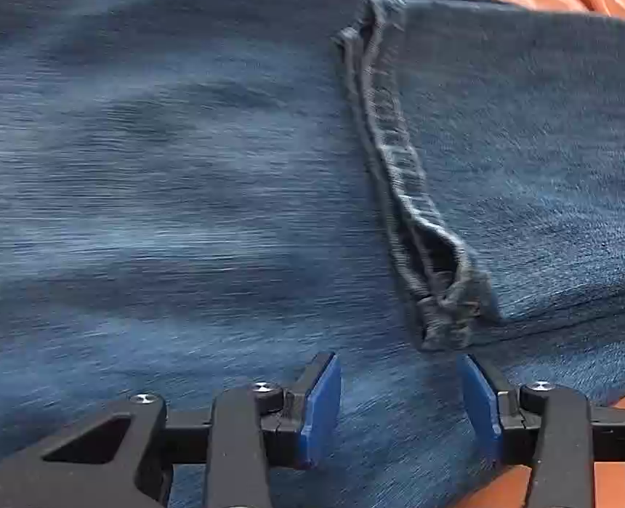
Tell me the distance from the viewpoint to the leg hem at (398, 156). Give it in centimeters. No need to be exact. 23
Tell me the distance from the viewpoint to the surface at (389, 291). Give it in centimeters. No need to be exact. 20
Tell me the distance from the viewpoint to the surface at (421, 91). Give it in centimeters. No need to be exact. 25
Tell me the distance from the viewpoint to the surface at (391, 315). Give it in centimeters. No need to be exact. 20
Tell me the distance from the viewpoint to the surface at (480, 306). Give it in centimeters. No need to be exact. 19
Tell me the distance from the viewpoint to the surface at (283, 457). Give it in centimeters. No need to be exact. 10
